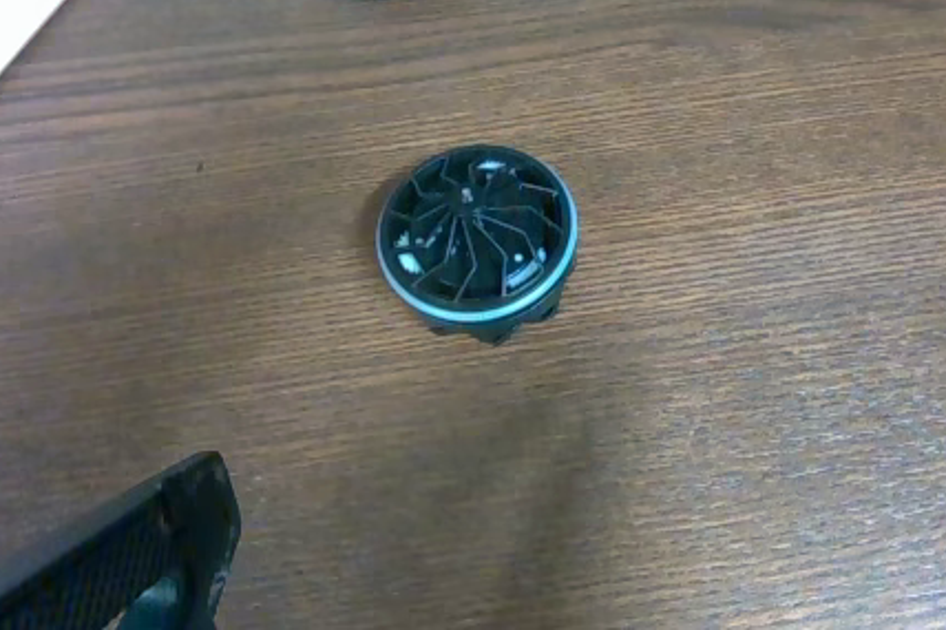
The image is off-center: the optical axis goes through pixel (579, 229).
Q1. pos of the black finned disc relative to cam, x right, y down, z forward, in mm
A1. (-26, 4, 184)

